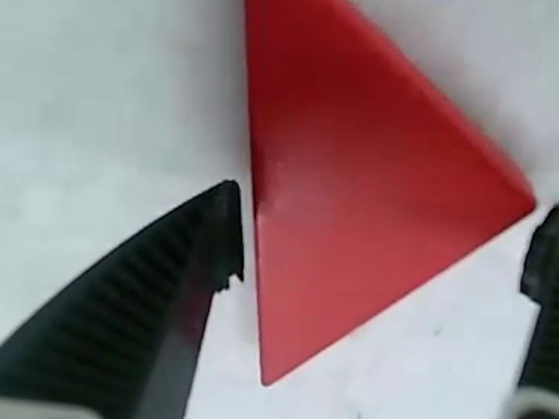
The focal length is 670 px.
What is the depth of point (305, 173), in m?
0.121
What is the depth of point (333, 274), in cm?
13.0
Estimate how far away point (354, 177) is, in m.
0.120
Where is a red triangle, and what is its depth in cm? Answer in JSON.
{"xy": [382, 187], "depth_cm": 12.0}
